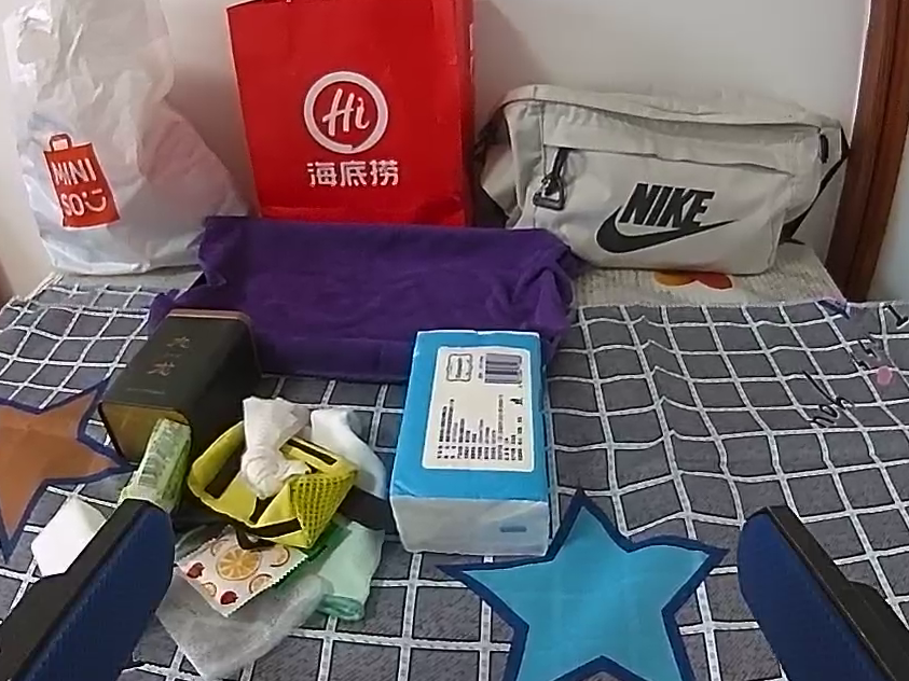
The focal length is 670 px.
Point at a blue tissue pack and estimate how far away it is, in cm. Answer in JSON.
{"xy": [470, 485], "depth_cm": 36.3}
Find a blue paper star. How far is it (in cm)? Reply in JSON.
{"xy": [590, 607], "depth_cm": 34.6}
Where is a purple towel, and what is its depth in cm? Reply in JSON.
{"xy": [338, 300], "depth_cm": 62.1}
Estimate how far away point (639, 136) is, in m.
0.62
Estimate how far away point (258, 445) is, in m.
0.40
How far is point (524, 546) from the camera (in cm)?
37.8
